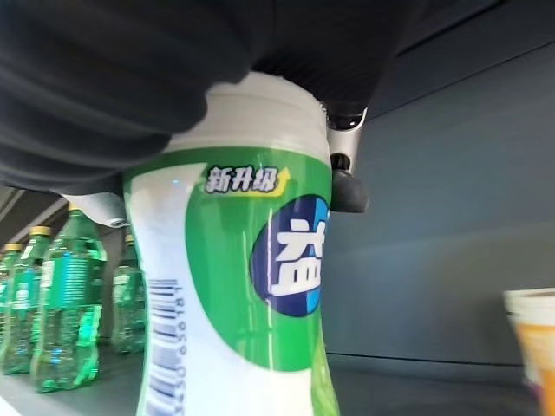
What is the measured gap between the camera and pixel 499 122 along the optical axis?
0.921 feet

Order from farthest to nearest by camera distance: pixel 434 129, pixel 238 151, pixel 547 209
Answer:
1. pixel 434 129
2. pixel 547 209
3. pixel 238 151

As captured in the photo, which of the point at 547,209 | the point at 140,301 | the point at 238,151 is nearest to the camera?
the point at 238,151

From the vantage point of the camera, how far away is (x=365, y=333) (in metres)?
0.33

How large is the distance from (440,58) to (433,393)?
0.35m

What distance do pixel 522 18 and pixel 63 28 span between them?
0.41 meters

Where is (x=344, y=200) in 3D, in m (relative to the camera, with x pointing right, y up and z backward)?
(0.031, 0.008, -0.104)

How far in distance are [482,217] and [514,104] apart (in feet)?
0.39

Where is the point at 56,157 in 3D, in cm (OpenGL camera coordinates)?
(-4.3, 1.3, -5.7)

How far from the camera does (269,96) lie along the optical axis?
0.211ft

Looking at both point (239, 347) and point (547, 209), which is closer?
point (239, 347)

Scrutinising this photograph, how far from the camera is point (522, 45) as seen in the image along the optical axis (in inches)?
10.48

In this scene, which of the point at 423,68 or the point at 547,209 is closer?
the point at 547,209

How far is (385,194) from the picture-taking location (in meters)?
0.34

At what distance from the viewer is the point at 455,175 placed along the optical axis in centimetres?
29.9

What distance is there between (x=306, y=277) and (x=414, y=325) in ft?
0.95

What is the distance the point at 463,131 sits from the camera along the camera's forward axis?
11.77 inches

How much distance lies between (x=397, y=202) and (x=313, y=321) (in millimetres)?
297

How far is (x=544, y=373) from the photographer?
0.15 metres

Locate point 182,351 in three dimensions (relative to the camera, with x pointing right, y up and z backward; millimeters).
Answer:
(-19, -30, -64)

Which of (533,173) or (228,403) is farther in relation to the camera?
(533,173)

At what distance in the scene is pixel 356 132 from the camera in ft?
0.35

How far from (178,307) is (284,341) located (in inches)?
1.08
